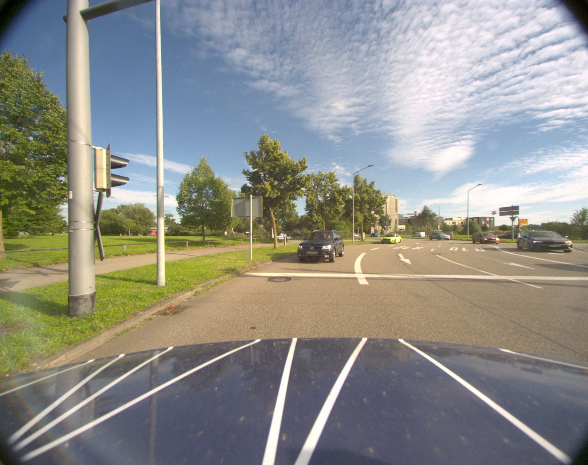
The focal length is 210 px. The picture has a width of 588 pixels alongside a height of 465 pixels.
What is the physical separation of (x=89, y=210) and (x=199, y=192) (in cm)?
1754

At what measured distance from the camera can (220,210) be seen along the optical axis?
2010 centimetres

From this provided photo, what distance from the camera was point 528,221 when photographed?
1738 inches

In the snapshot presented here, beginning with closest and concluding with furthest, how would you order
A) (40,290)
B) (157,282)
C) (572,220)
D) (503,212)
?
(157,282), (40,290), (503,212), (572,220)

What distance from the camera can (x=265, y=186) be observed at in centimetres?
1449

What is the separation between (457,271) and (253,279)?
321 inches

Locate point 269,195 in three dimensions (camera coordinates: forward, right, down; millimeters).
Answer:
(14896, -1877, -2804)

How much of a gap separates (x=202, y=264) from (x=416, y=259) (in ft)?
38.4

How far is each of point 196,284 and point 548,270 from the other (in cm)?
1314

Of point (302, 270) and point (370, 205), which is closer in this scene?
point (302, 270)

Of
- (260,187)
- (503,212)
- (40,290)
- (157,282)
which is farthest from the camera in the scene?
(503,212)

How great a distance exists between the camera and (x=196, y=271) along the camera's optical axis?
8.29 m

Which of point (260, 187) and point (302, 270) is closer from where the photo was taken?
point (302, 270)

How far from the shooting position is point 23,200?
31.9ft

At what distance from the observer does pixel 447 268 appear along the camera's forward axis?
900 cm

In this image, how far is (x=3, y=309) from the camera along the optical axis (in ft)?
14.8

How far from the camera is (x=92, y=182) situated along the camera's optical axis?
376cm

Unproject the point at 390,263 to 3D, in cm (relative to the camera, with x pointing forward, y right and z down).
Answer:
(1049, 484, 147)

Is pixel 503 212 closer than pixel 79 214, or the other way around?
pixel 79 214

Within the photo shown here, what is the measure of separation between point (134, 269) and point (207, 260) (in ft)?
10.7

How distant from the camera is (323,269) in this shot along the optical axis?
29.8ft

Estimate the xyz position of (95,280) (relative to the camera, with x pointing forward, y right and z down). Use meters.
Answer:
(7.16, -6.91, 1.56)

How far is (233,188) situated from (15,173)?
3797 cm
